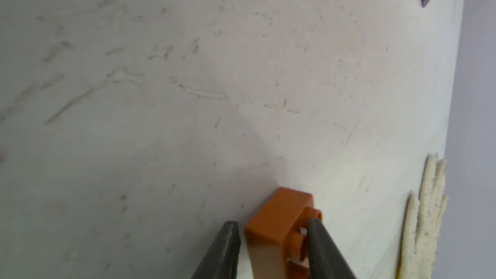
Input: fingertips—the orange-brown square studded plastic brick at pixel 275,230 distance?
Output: 0.6cm away.
